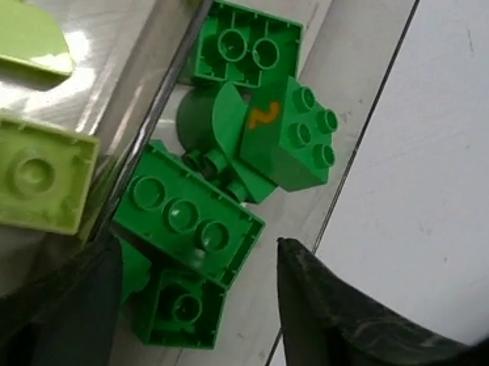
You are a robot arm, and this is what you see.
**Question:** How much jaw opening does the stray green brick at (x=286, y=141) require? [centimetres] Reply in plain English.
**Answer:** The estimated width of the stray green brick at (x=286, y=141) is 3.3 cm.

